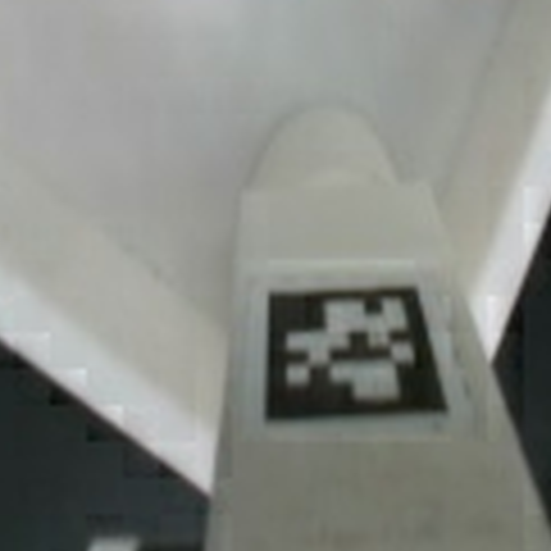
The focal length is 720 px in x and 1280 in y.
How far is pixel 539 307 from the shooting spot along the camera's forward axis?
0.506 feet

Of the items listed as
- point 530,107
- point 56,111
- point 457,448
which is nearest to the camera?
point 457,448

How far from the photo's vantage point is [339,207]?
10.3 centimetres

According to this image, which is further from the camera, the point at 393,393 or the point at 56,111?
the point at 56,111

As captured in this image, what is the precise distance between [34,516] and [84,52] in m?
0.061

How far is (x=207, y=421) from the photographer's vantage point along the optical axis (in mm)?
130

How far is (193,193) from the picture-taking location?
146mm

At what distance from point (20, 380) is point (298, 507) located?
10.5 centimetres

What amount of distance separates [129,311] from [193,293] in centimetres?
1.4

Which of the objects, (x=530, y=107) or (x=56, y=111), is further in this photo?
(x=56, y=111)

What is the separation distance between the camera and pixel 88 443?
158mm

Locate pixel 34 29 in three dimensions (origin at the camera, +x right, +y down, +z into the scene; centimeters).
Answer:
(-4.6, -2.6, 13.8)

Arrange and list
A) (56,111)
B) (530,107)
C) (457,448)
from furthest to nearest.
1. (56,111)
2. (530,107)
3. (457,448)

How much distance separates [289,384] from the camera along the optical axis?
0.077 meters

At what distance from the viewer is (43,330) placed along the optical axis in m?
0.123

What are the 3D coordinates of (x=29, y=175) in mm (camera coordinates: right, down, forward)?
(-48, -11, 144)

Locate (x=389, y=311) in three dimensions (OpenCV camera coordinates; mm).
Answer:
(14, 2, 85)

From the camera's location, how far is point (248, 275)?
0.092 metres

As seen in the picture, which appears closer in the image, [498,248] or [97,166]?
[498,248]

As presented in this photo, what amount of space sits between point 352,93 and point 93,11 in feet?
0.167

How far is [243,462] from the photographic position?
0.230 feet

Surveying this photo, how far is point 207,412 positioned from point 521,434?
0.243 feet

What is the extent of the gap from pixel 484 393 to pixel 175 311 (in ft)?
0.284
